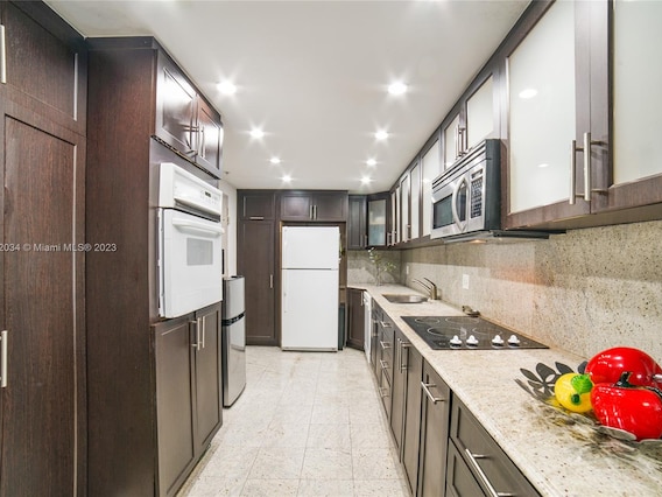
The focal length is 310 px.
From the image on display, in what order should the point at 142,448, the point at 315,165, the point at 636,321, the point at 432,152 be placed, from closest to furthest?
the point at 636,321, the point at 142,448, the point at 432,152, the point at 315,165

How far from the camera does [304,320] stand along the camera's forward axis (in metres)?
4.41

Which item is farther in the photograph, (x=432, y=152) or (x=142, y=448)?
(x=432, y=152)

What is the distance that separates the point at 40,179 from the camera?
1310mm

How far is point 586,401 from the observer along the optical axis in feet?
2.53

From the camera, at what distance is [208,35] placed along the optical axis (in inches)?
56.7

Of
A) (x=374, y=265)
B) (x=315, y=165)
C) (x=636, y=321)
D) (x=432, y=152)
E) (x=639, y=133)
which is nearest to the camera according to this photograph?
(x=639, y=133)

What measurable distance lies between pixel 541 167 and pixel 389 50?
0.92 m

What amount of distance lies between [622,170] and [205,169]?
2053mm

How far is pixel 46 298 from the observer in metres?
1.33

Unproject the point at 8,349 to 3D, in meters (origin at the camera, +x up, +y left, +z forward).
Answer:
(-0.38, 1.20, 1.18)

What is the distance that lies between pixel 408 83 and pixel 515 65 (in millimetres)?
614

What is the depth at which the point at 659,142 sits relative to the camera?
0.67 m

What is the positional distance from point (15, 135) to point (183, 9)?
2.69 feet

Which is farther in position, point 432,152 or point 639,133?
point 432,152

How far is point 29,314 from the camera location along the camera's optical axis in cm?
125

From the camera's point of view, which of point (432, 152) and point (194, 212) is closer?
point (194, 212)

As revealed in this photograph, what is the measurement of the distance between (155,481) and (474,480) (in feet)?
4.87

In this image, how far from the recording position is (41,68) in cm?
131

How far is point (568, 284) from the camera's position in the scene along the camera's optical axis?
4.31 ft

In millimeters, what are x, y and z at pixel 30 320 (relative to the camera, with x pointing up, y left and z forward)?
(-286, 1194, 1260)

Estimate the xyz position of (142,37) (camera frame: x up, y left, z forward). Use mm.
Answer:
(1012, 902, 1502)

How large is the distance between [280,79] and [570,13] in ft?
4.43
